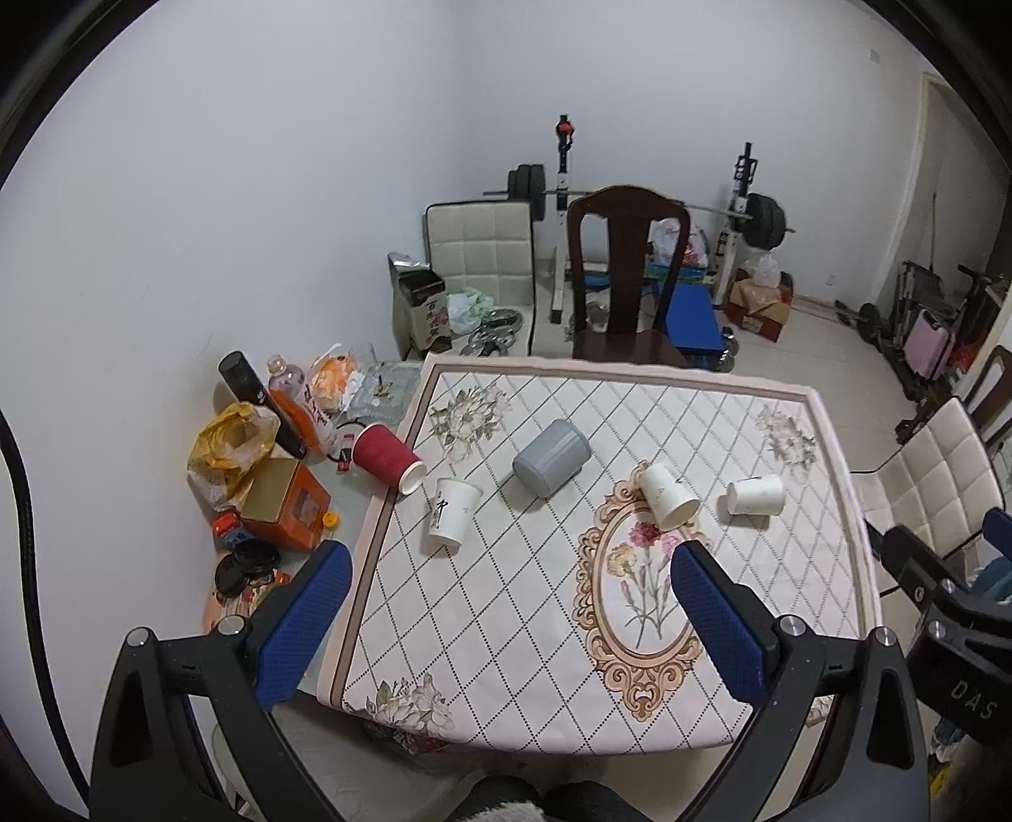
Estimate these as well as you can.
From the camera's perspective, is 'to the left of the red cup near (384, 457)' a wrong description of where the grey cup near (551, 456) is?
yes

If the grey cup near (551, 456) is pushed straight away from the red cup near (384, 457), which way does the grey cup near (551, 456) slide in the image, left or right?
right

